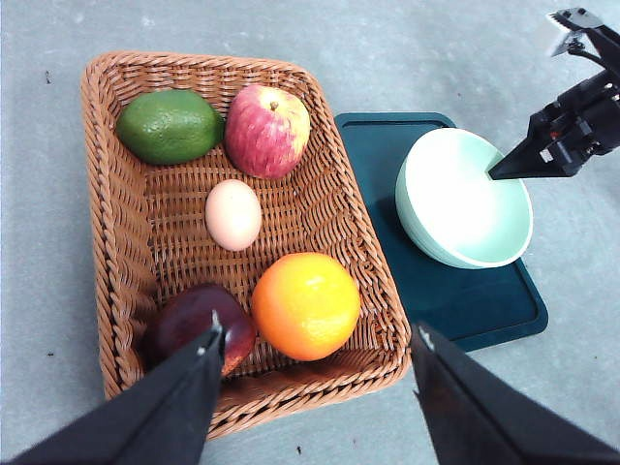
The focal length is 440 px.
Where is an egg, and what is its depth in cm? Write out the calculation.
Position in the image: (233, 214)
Endpoints: (230, 179), (236, 250)
Apparent size = √((236 - 230)² + (250 - 179)²) = 71 px
Physical size ≈ 5.8 cm
Depth = focal length · physical size / apparent size = 440 · 5.8 / 71 = 35.9 cm
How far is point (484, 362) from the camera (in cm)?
39.9
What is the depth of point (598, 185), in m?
0.57
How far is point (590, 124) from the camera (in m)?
0.36
